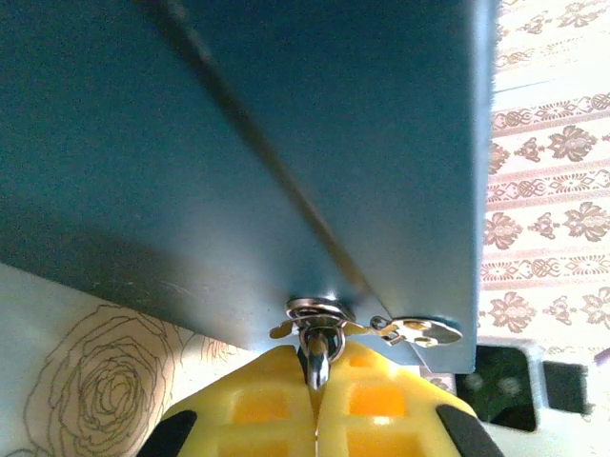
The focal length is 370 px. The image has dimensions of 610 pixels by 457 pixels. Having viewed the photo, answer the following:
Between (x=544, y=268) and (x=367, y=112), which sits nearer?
(x=367, y=112)

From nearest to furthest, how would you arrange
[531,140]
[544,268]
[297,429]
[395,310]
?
[297,429], [395,310], [544,268], [531,140]

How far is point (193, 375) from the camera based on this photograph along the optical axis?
4.08 inches

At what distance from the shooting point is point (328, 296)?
0.233 ft

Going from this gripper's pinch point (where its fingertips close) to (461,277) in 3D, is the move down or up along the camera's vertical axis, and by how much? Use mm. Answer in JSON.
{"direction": "up", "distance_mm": 26}

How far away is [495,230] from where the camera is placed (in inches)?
25.93

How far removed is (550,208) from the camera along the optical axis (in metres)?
0.634

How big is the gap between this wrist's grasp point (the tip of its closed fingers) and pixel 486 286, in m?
0.634

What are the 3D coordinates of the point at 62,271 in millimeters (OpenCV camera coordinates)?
(-44, 8, 66)

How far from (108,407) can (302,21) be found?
0.279 ft

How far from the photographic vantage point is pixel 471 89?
0.030 metres

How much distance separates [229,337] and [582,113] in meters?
0.777

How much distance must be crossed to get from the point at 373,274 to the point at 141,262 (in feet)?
0.126

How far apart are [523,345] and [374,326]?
143 mm

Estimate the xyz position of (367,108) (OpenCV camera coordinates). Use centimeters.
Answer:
(0.5, -1.0, 3.1)

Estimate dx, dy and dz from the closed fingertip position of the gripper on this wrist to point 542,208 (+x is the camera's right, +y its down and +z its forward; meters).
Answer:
(0.405, -0.069, 0.545)

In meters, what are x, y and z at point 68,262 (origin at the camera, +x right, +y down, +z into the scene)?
(-0.041, 0.006, 0.063)

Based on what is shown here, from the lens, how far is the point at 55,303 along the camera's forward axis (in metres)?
0.070

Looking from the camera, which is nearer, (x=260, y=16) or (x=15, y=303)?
(x=260, y=16)

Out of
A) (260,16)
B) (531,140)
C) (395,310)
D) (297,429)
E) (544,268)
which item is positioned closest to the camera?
(260,16)

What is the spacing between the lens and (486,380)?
0.636ft

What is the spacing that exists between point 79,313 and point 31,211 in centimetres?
3.4

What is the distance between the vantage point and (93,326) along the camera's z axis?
0.252 ft

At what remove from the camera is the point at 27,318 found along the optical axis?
6.5 centimetres

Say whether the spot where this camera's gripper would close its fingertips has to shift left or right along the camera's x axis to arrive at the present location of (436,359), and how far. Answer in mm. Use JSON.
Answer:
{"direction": "right", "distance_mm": 40}

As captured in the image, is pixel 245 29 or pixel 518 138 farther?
pixel 518 138
